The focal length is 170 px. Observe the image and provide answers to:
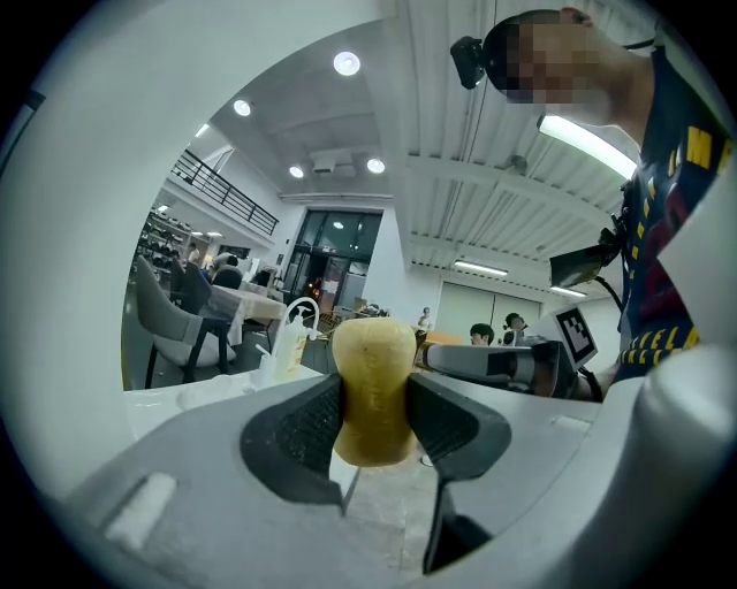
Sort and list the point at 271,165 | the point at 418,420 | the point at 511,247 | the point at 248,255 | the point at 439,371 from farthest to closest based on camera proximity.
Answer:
the point at 248,255, the point at 271,165, the point at 511,247, the point at 439,371, the point at 418,420

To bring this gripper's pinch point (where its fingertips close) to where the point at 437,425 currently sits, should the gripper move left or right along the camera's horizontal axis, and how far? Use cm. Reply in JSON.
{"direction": "right", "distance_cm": 2.2}

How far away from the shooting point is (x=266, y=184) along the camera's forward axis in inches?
208.21

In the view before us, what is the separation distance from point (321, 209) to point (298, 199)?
1061 mm

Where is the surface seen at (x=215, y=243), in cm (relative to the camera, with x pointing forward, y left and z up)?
(456.6, 518.6, 154.5)

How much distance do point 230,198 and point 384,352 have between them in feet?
21.878

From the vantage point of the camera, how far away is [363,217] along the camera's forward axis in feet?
19.219

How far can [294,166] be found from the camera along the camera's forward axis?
473.1cm

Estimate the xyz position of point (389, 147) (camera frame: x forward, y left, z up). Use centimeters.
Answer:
(137.1, -17.6, 134.3)

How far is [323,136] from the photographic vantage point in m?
3.543

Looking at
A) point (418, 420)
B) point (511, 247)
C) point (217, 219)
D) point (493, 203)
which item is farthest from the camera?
point (217, 219)

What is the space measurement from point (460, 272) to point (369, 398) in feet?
17.837

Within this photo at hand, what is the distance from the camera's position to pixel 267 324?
5.911ft

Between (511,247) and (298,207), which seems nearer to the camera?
(511,247)

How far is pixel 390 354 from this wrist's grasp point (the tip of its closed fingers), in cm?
3.0

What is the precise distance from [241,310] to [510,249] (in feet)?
13.826

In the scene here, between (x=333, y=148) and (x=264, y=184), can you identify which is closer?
(x=333, y=148)

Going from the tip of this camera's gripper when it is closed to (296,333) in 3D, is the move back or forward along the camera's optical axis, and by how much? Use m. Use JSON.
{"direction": "forward", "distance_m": 0.508}

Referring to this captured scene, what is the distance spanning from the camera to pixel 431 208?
2468 millimetres

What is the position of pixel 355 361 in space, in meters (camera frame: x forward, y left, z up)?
(0.087, 0.008, -0.038)

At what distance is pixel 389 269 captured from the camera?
5165 mm

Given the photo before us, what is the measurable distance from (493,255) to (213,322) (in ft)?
13.415

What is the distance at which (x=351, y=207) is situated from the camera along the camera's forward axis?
569.1cm

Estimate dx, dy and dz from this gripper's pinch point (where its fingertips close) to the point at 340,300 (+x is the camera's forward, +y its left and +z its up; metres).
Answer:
(5.369, 0.994, -0.312)

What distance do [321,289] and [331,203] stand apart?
3.140m

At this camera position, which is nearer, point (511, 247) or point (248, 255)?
point (511, 247)

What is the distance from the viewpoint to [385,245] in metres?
5.319
